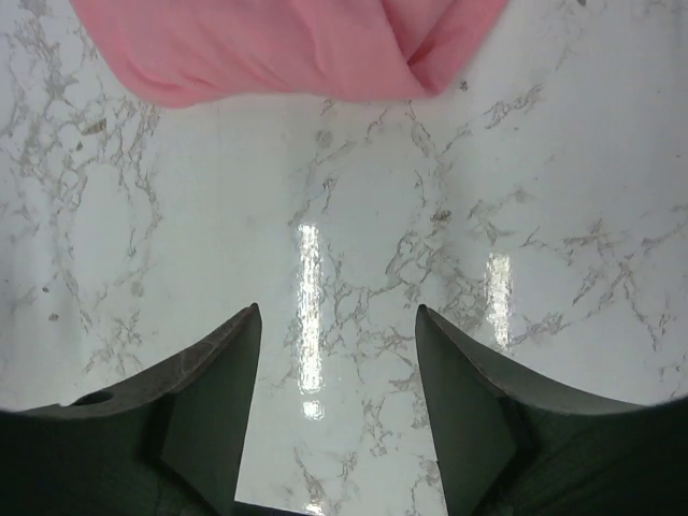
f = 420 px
**Question:** Estimate depth: the surface at <33, 363>. (Unit: cm)
**Answer:** 37.5 cm

**Question:** Is the surface at <482, 273> nearer the camera than the surface at <137, 418>, or is it the reverse?
**Answer:** the surface at <137, 418>

**Question:** What's the range from the camera to the surface at <167, 203>, in cm?
**Answer:** 32.5 cm

**Question:** Tell me if the surface at <596, 405> is nearer to the camera than 3 cm. Reply YES or NO.
**Answer:** NO

**Question:** What's the camera depth reading for the surface at <505, 174>, in cm?
**Answer:** 26.3 cm

**Question:** I'd like the distance from the camera to the surface at <617, 61>. (Unit: cm)
**Answer:** 24.2 cm

